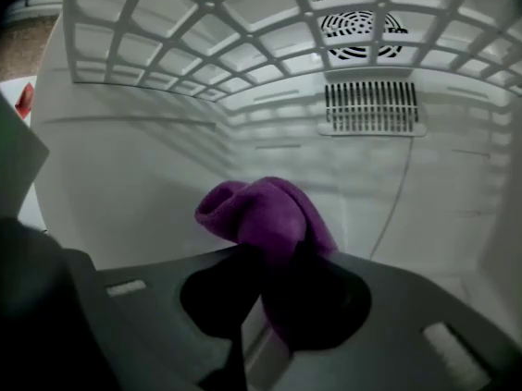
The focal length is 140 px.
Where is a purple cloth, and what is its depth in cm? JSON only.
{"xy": [268, 214], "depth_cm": 8.5}
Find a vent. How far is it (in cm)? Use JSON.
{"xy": [379, 107], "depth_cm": 10.3}
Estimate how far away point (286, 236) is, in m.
0.081
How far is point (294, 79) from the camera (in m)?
0.132
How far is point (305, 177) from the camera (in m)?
0.146
